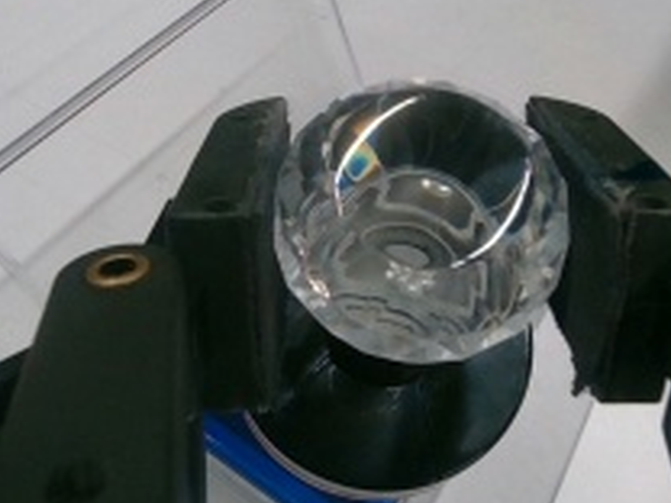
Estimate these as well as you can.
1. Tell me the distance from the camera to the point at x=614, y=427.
23.1 cm
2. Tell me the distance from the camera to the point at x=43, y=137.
17.6 cm
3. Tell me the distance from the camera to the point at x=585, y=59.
32.8 cm
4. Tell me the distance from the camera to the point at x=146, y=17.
33.8 cm
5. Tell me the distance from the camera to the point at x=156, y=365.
6.4 cm
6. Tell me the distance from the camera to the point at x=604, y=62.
32.7 cm
